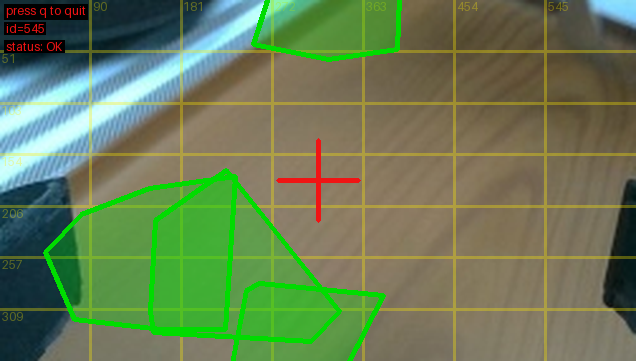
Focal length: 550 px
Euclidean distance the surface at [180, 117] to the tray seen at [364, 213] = 90 millimetres
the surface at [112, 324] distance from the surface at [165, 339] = 18 millimetres
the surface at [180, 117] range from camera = 235 millimetres
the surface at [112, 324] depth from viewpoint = 170 millimetres
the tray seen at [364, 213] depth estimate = 218 millimetres
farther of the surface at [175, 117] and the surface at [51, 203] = the surface at [175, 117]
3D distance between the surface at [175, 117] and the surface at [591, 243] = 179 millimetres
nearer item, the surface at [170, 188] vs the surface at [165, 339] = the surface at [165, 339]
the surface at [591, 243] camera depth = 226 millimetres
